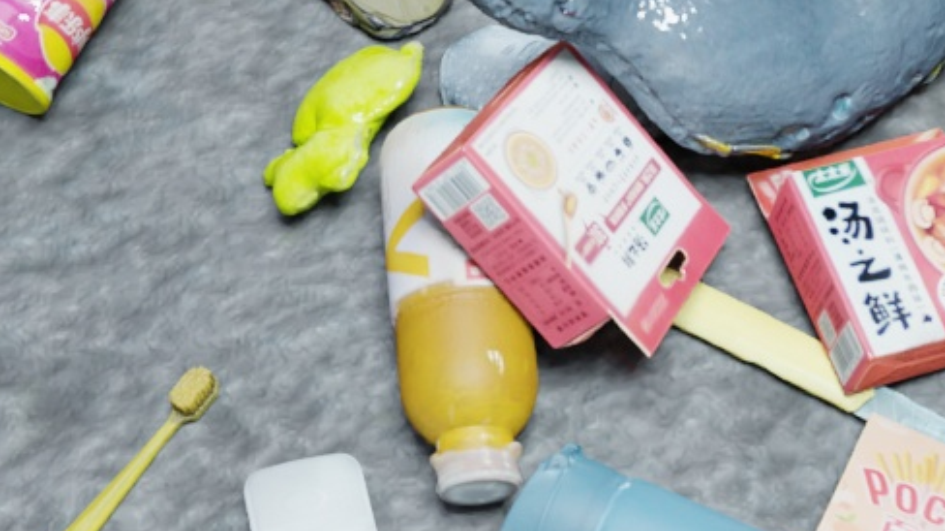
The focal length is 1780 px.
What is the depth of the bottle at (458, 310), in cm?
83.8
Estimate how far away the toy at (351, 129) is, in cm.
89.5
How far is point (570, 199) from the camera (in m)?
0.811
